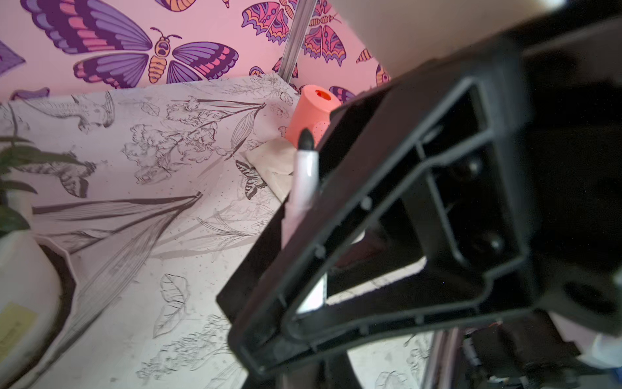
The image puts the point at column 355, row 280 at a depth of 3.5 inches.
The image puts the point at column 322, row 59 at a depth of 26.5 inches.
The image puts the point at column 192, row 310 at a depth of 10.5 inches.
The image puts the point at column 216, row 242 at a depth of 12.8 inches.
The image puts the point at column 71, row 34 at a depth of 12.8 inches.
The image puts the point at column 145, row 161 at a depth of 13.8 inches.
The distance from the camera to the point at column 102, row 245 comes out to 10.3 inches.
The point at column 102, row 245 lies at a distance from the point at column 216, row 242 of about 5.2 inches.
